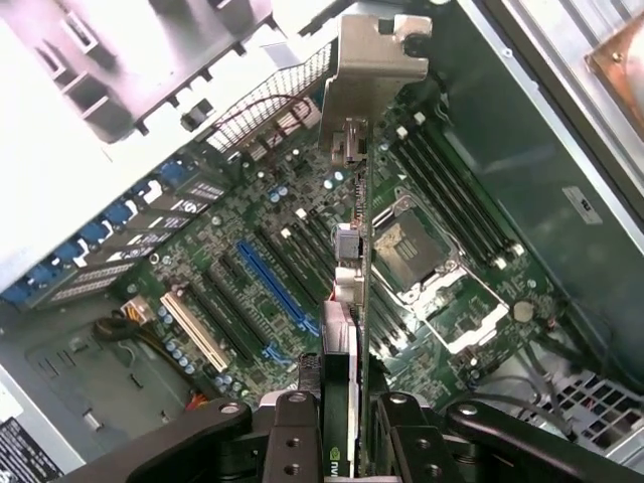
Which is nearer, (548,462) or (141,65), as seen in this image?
(548,462)

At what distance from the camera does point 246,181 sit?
362 mm

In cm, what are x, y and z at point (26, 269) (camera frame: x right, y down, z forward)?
(-16.2, 1.3, 21.5)

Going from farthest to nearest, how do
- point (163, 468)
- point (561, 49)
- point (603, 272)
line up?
point (561, 49) > point (603, 272) > point (163, 468)

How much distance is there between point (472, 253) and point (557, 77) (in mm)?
180

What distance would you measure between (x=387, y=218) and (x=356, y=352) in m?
0.248

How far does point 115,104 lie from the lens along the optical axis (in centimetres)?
34.5

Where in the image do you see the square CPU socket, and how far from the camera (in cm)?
[408,247], 36.5 cm

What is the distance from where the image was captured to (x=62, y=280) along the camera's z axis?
255 mm

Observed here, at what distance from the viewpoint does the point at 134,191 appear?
249mm

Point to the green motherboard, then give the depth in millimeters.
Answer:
(453, 292), 367 millimeters

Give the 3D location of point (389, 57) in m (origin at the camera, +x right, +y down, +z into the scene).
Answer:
(0.018, -0.050, 0.105)

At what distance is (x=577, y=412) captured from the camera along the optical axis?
350 mm

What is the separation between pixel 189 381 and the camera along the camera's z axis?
367 millimetres

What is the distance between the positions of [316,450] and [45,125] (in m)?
0.421

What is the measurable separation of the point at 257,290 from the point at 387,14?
24.4 centimetres

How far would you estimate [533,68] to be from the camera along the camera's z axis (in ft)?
0.700

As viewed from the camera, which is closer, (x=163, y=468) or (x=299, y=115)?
(x=163, y=468)

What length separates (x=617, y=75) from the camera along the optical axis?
38.7cm
